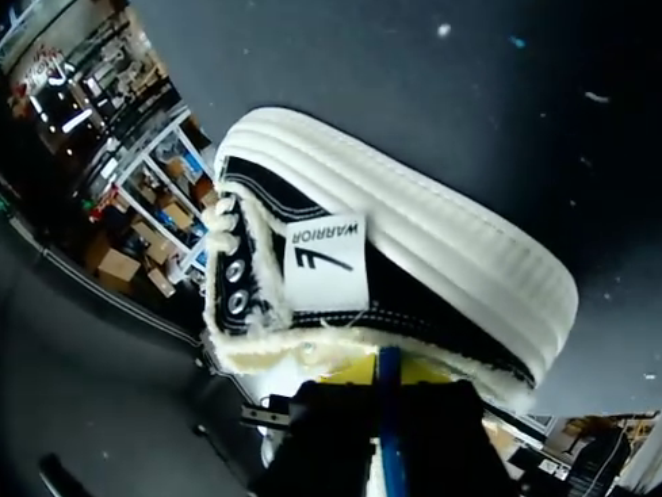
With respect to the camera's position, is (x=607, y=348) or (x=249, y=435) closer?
(x=607, y=348)

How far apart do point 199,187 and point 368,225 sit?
2961 mm

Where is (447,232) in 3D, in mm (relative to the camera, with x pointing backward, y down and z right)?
(-91, -6, 39)

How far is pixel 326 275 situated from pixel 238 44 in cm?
13.8

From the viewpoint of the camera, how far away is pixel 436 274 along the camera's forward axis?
8.8cm

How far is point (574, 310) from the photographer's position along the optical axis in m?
0.078

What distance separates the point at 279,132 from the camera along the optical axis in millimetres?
141

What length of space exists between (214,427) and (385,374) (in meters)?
4.445

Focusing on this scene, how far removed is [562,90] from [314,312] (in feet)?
0.332

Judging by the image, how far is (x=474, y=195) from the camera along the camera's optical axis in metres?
0.090

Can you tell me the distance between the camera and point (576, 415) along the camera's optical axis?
0.557 feet

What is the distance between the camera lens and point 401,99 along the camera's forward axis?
3.18 inches

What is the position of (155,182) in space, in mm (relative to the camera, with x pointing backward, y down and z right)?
(-2225, -585, -1665)

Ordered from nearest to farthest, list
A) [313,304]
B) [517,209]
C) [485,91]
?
[485,91], [517,209], [313,304]

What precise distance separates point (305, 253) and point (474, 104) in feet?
0.255

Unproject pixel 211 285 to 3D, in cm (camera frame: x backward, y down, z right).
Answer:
(-13.0, 1.8, -5.9)

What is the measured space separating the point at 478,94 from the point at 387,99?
3.5 cm

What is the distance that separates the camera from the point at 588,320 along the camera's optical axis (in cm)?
8.0

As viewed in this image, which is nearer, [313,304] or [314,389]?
[314,389]

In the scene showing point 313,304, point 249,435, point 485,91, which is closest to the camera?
point 485,91

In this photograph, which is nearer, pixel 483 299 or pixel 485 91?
pixel 485 91

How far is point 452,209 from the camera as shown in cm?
9.4

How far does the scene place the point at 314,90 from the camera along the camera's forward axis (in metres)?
0.113
